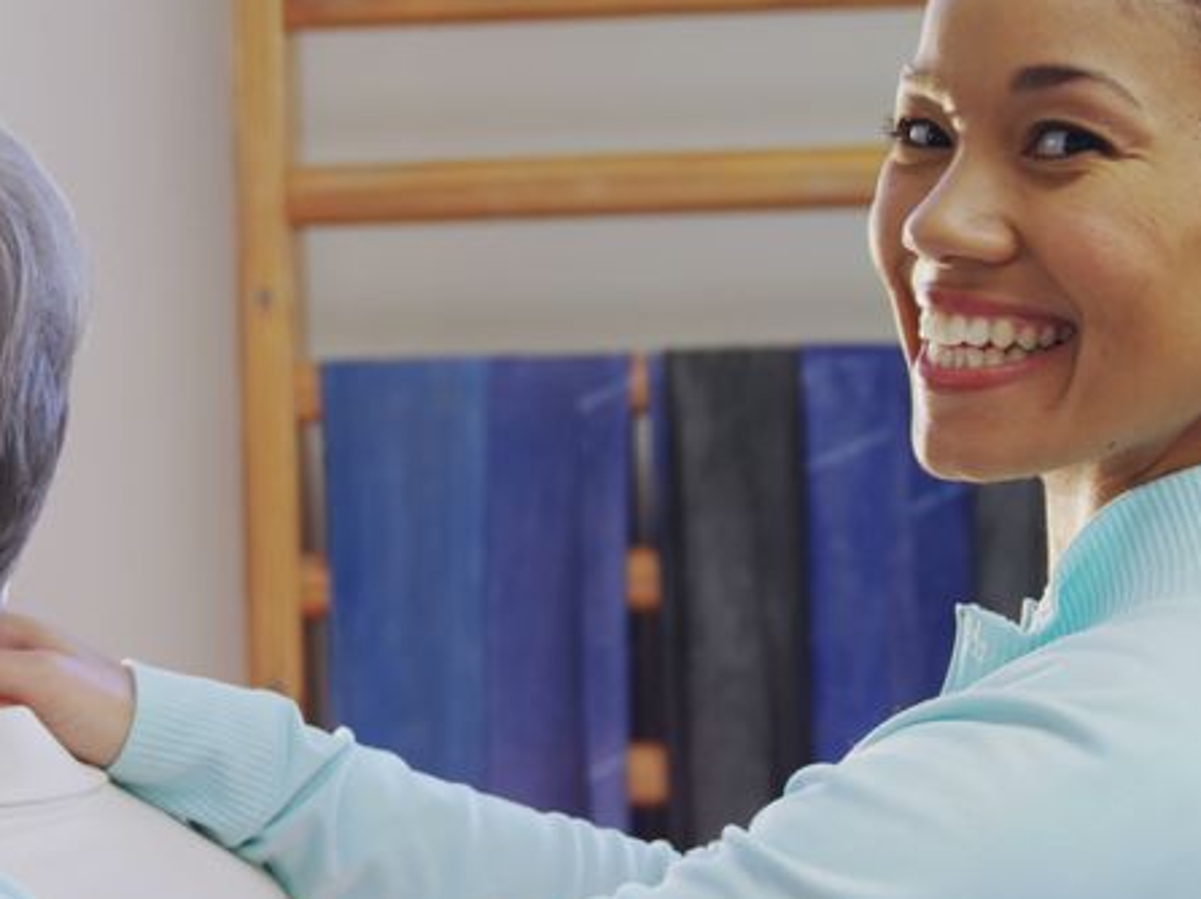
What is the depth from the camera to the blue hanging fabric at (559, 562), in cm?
197.0
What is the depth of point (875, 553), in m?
1.941
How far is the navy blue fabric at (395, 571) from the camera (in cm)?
198.3
